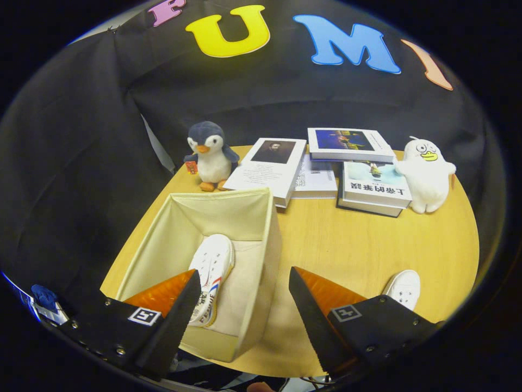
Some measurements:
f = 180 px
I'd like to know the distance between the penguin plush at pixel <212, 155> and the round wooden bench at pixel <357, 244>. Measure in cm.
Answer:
44.7
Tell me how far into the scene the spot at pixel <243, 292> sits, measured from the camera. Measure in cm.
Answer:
29.8
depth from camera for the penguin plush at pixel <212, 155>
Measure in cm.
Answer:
47.1
